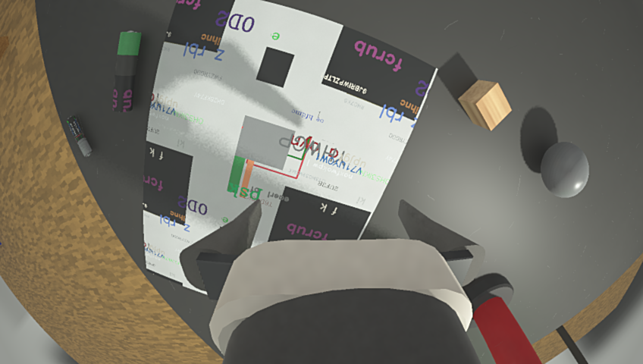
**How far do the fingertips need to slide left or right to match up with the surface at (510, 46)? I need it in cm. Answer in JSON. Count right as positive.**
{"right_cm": 16.1}

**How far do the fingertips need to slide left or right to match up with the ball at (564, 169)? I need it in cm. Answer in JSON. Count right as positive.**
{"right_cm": 21.9}

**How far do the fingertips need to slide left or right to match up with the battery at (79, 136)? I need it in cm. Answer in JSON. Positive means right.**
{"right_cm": -24.1}

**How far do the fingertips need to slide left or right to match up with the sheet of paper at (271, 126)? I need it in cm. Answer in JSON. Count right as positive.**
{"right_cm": -4.3}

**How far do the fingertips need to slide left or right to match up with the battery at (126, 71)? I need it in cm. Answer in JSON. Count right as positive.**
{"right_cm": -15.7}

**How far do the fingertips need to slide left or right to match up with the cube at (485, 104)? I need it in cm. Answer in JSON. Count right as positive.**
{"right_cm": 11.6}

